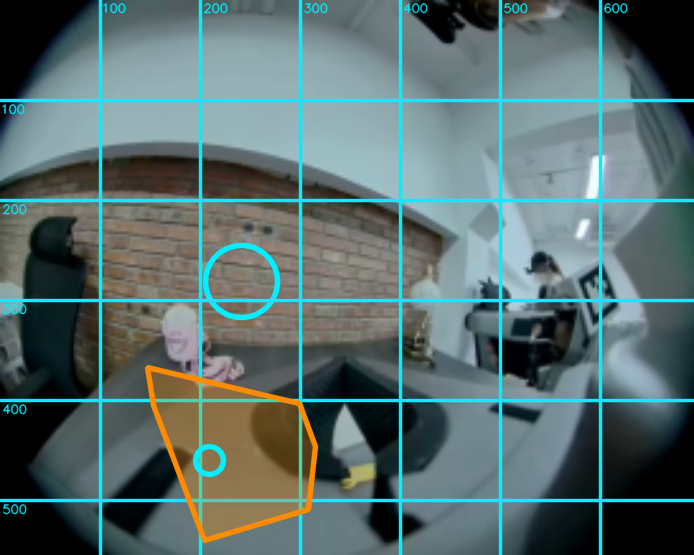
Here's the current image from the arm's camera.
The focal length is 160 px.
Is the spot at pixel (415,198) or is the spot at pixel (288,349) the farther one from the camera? the spot at pixel (415,198)
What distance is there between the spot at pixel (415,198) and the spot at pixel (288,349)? 88.1 cm
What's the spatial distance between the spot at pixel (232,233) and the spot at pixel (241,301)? 25.2 cm
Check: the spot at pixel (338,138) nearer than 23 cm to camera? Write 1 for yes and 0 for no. 0
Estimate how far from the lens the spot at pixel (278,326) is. 60.2 cm
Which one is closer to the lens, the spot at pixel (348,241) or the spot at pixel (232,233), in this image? the spot at pixel (232,233)
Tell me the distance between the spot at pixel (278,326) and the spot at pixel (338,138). 78.5 cm
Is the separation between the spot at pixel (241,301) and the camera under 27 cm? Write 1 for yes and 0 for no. 0
